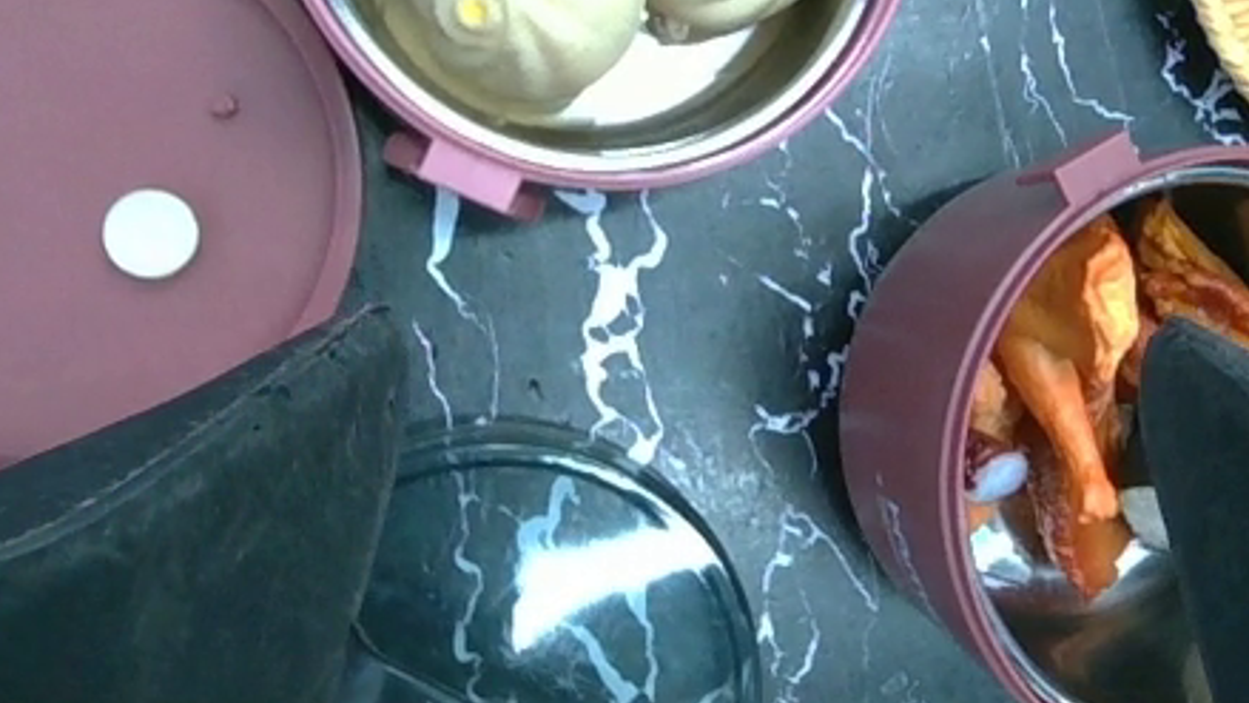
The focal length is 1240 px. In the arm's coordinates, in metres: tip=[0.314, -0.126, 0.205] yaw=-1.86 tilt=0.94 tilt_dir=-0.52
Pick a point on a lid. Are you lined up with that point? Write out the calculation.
Lid: pixel (9, 169)
Where the gripper would land, going straight down: (569, 272)
Gap right in the image ~ -0.133 m
Gap up in the image ~ 0.025 m
Image right, in the arm's axes = (cos(yaw), sin(yaw)) = (cos(-1.86), sin(-1.86)) = (-0.285, -0.958)
Image up, in the arm's axes = (-sin(yaw), cos(yaw)) = (0.958, -0.285)
Move = gap right * image right + gap up * image up = -0.133 * (-0.285, -0.958) + 0.025 * (0.958, -0.285) = (0.062, 0.120) m
New position = tip + move = (0.314, -0.126) + (0.062, 0.120) = (0.376, -0.006) m
Distance to move = sqrt(0.062**2 + 0.120**2) = 0.135 m
Lined up (within 0.02 m)? 0.135 >= 0.02, so no
